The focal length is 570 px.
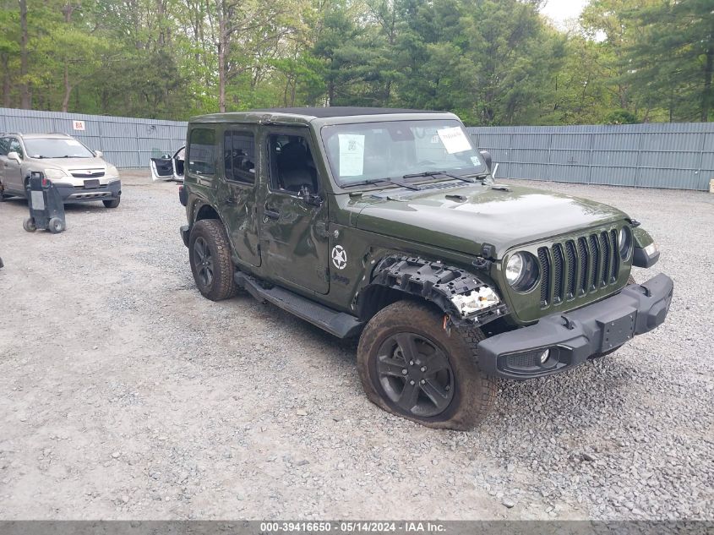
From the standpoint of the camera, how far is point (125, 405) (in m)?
4.00

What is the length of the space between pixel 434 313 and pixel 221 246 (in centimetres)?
311

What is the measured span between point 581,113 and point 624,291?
40.6 meters

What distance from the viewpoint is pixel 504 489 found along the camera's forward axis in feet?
9.98

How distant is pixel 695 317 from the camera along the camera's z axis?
224 inches

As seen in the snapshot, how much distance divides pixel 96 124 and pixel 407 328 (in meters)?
23.4

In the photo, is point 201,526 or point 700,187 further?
point 700,187

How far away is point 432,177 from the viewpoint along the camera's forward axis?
15.1ft

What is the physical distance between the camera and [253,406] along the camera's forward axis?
3967mm

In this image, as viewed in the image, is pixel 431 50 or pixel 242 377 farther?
pixel 431 50

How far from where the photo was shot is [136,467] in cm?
327

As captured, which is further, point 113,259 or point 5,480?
point 113,259

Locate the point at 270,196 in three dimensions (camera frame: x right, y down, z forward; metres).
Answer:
(-0.74, -0.61, 4.85)

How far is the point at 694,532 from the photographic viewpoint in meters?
2.67

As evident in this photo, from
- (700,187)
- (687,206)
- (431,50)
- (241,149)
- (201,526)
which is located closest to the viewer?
(201,526)

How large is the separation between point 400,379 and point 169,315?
308cm

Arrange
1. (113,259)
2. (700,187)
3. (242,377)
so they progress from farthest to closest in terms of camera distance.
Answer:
1. (700,187)
2. (113,259)
3. (242,377)

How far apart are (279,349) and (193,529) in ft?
7.49

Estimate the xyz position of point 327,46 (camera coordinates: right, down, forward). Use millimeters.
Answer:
(-1951, -14545, 37281)

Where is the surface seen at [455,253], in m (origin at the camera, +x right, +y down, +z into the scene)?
(0.58, -0.08, 3.33)

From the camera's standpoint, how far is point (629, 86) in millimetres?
30281

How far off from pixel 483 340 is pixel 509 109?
32.1 m

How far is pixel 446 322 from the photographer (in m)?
3.27
